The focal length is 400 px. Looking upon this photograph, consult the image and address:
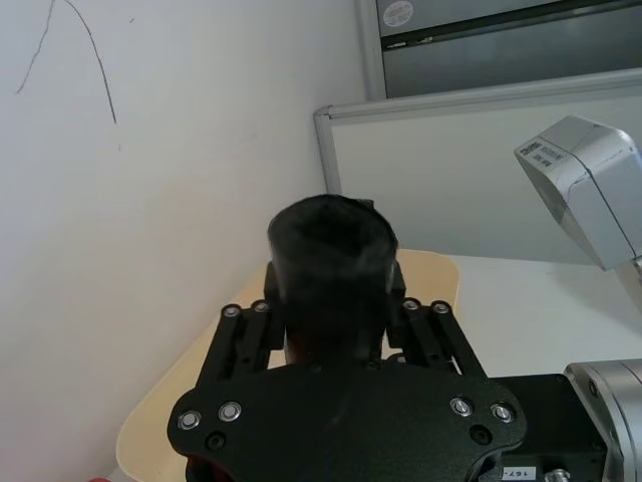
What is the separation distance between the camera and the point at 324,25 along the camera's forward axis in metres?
0.804

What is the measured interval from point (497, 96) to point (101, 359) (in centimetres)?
70.0

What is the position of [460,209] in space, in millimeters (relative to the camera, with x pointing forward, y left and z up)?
(801, -286, 68)

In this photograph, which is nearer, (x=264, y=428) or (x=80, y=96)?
(x=264, y=428)

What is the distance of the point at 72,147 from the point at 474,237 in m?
0.722

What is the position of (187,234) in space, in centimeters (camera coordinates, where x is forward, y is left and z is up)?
(49.7, 16.7, 1.0)

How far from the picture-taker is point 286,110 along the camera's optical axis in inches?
27.19

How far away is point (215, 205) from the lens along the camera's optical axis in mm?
539

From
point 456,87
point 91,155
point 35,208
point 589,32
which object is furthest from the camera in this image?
point 456,87

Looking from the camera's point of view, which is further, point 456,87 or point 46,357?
point 456,87

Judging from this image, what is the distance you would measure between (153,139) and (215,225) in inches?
5.87

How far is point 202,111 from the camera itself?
1.628ft

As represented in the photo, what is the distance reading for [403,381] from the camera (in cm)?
11.2

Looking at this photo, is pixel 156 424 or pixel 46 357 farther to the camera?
pixel 156 424

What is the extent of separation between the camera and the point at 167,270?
474mm

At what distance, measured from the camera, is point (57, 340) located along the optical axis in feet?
1.165

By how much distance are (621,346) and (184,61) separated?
677 mm

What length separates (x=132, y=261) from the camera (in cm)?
42.8

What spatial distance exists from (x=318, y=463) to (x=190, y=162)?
454mm

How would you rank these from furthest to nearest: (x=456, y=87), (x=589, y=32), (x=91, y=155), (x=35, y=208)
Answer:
1. (x=456, y=87)
2. (x=589, y=32)
3. (x=91, y=155)
4. (x=35, y=208)

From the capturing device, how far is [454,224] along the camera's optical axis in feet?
2.694

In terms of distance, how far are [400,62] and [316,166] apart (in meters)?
0.373

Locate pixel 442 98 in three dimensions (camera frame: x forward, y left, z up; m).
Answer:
(0.706, -0.221, 0.258)
